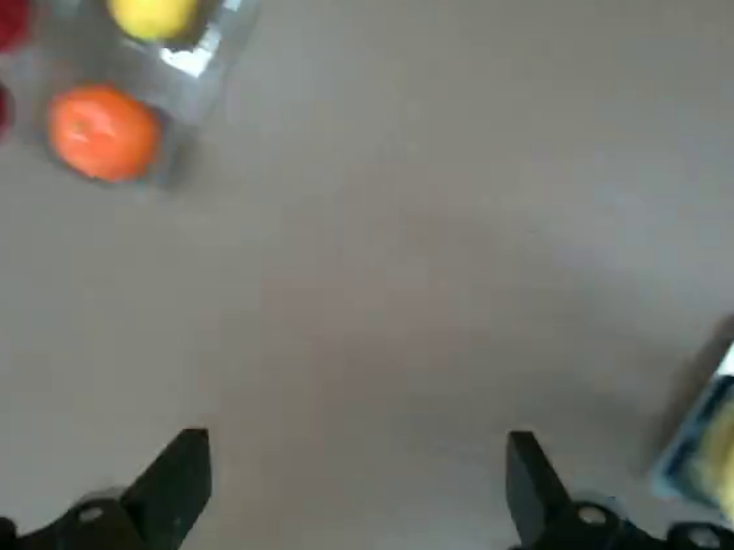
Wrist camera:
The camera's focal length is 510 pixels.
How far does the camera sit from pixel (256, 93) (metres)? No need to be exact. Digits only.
0.48
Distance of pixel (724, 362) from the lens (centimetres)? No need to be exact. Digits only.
51
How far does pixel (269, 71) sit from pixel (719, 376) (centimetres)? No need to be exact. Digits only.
55
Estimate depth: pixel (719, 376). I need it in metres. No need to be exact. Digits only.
0.51
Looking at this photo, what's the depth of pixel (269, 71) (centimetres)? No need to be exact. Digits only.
48
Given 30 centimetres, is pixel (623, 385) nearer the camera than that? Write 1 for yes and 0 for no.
0
